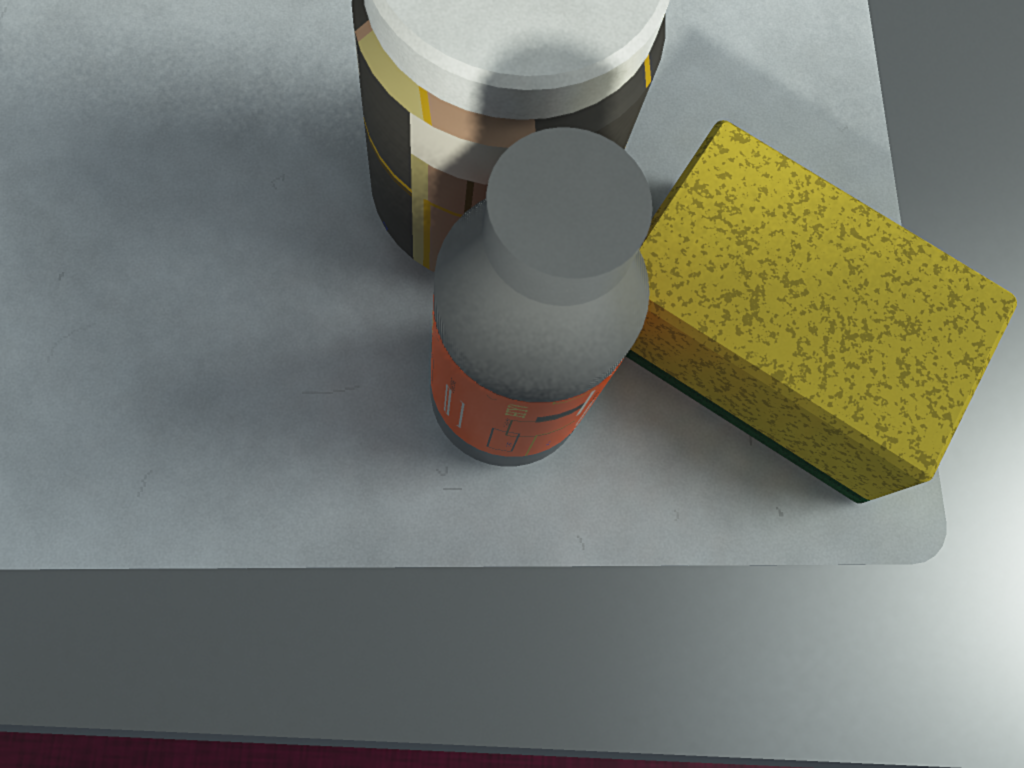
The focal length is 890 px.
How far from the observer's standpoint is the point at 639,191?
16.2cm

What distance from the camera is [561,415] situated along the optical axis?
0.22m

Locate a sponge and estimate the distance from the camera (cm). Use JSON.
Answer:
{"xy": [813, 318], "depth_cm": 25.0}

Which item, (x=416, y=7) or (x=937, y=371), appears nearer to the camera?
(x=416, y=7)

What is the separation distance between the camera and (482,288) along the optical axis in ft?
0.58

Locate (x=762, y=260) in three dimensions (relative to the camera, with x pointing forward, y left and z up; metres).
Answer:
(0.254, -0.071, 0.035)

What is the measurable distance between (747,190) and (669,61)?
0.275ft

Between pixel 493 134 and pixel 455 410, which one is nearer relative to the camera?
pixel 493 134

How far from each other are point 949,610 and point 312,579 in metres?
0.19

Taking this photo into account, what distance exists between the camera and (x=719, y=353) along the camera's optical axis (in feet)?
0.81

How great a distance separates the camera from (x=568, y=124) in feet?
0.67

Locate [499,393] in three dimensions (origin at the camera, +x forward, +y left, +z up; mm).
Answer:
(200, 3, -2)

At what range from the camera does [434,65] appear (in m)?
0.19

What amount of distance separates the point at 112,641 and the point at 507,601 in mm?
110

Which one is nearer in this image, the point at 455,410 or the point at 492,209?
the point at 492,209

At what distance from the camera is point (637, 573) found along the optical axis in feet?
0.87

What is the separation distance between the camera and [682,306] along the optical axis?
0.25 metres

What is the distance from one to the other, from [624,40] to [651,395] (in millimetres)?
121
